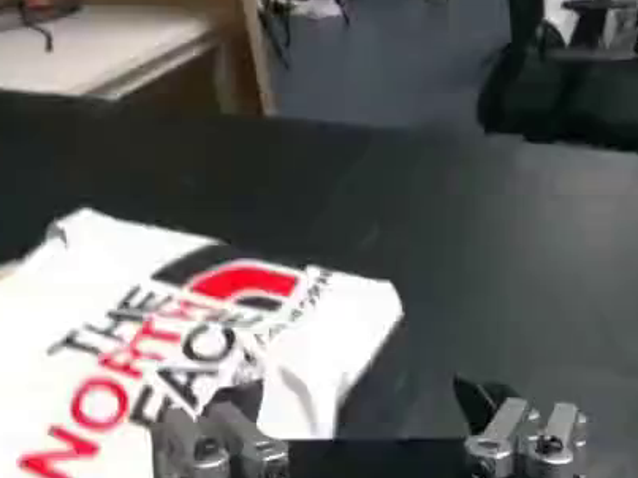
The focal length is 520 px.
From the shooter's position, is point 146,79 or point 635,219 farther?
point 146,79

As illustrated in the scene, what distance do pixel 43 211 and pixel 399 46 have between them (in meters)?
3.532

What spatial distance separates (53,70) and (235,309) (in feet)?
2.735

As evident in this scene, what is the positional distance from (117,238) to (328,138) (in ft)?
0.932

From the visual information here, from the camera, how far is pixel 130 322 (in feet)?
1.165

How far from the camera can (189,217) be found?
503 mm

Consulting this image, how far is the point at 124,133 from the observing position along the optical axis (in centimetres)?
68.8

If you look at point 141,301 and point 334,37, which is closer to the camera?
point 141,301

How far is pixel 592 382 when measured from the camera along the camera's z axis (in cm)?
30.6

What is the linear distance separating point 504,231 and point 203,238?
10.49 inches

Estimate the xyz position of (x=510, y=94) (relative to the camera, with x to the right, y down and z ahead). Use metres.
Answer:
(0.561, -0.422, 1.508)

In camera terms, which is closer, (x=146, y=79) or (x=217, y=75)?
(x=146, y=79)

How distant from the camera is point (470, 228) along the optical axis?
45.2 cm

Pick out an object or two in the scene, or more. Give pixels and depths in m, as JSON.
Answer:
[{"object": "shirt", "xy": [129, 363], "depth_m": 0.323}]

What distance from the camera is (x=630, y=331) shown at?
337mm

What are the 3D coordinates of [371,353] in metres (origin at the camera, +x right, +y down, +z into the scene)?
(0.033, 0.073, 0.326)

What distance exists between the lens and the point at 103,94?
944 millimetres

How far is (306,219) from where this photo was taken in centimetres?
48.5
